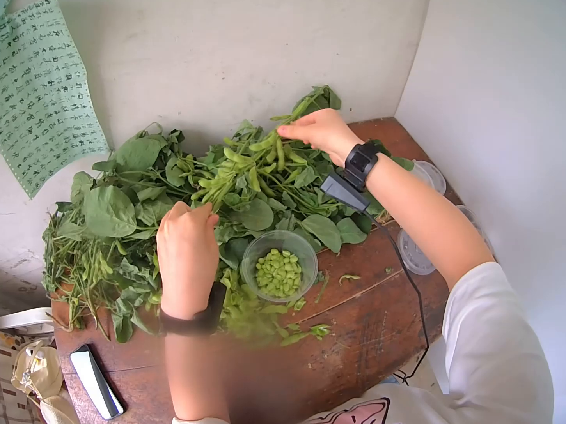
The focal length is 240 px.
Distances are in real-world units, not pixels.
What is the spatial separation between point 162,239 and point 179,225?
0.03m

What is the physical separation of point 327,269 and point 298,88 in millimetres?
395

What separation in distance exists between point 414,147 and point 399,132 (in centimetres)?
7.0

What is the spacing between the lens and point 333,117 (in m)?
0.33

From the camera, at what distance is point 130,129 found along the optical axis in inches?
15.82

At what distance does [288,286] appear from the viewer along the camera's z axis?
0.40 metres

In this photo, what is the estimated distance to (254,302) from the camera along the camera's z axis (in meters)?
0.37

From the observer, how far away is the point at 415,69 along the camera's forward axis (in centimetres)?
55.0

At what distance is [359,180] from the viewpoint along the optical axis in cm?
31.1

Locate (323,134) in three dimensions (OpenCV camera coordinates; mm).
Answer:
(57, -107, 318)

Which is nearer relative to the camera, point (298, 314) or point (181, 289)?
point (181, 289)

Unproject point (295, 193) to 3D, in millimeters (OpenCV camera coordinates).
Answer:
(23, -33, 430)

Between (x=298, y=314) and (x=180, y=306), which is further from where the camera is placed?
(x=298, y=314)

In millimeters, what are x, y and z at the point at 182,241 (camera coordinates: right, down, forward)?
(-106, 32, 237)

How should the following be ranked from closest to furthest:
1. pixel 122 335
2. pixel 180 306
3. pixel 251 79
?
pixel 180 306 → pixel 122 335 → pixel 251 79

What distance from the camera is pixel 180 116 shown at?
1.420ft

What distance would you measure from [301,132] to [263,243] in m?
0.20

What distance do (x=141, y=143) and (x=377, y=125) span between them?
2.057 ft

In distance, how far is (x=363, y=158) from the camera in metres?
0.29

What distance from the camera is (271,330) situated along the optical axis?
36.3cm

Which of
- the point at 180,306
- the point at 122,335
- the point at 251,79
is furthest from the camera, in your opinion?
the point at 251,79

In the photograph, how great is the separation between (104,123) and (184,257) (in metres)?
0.37
